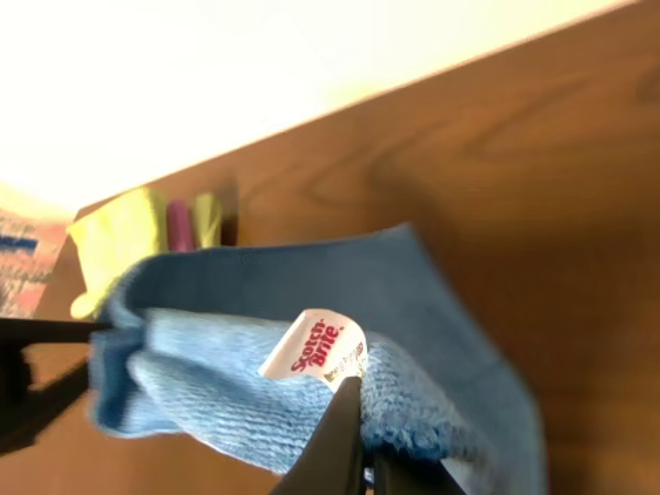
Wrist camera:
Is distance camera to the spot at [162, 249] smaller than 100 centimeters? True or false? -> true
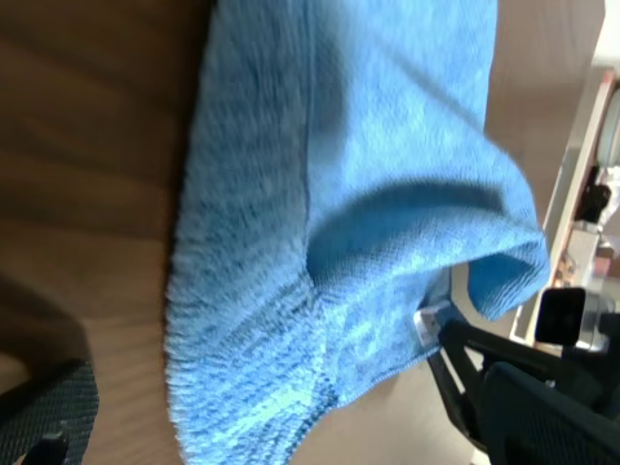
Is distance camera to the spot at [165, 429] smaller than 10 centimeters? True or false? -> false
